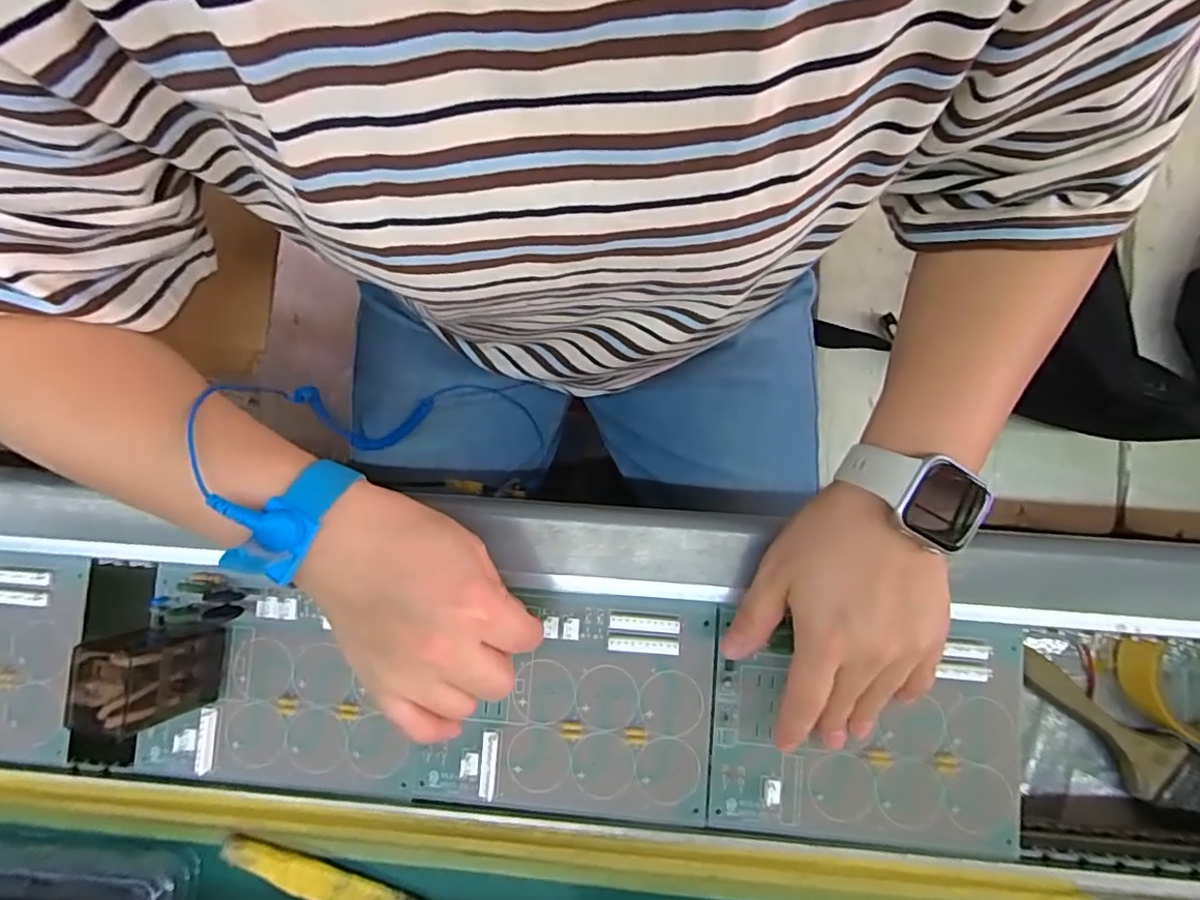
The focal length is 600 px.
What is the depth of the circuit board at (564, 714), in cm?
34.0
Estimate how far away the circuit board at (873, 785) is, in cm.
33.2
